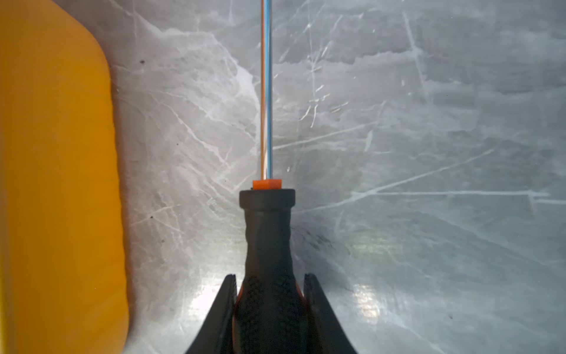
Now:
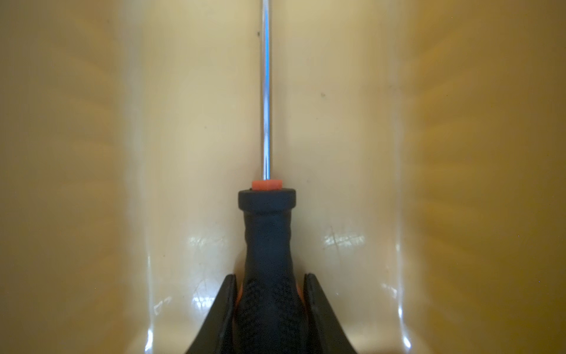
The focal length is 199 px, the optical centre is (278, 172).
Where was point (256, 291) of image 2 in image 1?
on the gripper
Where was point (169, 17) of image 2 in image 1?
out of view
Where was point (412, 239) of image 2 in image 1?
[122, 235]
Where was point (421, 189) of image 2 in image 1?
[114, 197]
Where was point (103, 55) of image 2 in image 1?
out of view
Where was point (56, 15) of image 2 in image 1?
out of view
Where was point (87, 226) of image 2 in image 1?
out of view
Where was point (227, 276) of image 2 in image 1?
on the gripper
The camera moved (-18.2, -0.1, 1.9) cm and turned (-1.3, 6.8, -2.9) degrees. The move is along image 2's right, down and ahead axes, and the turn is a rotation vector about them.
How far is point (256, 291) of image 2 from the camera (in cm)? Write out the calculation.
Match in image 1: it moves with the camera, so can't triangulate
Estimated depth ≈ 7.4 cm
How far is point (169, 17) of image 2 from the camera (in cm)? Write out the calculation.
Match in image 1: out of view, so can't triangulate
Estimated depth ≈ 10.1 cm
